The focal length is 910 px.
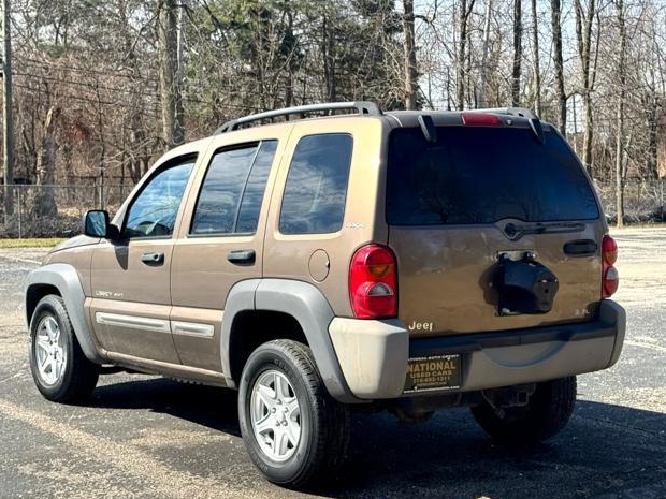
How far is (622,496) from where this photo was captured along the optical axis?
4.90 m

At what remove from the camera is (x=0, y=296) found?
1444cm

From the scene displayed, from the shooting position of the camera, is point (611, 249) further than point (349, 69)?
No

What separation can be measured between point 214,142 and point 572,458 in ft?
10.0

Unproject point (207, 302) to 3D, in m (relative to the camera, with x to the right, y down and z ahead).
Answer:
(-0.77, 0.32, 5.58)

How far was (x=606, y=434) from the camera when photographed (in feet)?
20.4

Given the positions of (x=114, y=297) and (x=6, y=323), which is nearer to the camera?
(x=114, y=297)

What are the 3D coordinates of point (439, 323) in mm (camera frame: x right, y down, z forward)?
(552, 383, 4710)

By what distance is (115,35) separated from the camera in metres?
32.9

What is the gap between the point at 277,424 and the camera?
5.13m

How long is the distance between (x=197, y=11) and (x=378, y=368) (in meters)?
24.6

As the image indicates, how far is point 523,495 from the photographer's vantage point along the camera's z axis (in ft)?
16.1

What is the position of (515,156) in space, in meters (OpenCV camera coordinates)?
(1.04, -0.54, 5.23)

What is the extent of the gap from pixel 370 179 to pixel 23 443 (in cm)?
301

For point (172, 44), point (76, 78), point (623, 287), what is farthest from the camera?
point (76, 78)

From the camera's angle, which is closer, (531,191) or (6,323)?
(531,191)

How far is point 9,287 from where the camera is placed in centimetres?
1583

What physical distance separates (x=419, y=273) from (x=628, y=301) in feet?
31.4

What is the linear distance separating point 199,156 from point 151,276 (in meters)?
0.86

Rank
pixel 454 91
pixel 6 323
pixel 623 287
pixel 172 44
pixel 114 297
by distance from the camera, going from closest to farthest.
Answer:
1. pixel 114 297
2. pixel 6 323
3. pixel 623 287
4. pixel 172 44
5. pixel 454 91

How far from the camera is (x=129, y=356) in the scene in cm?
639

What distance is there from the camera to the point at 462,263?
4783mm

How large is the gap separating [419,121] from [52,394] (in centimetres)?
389
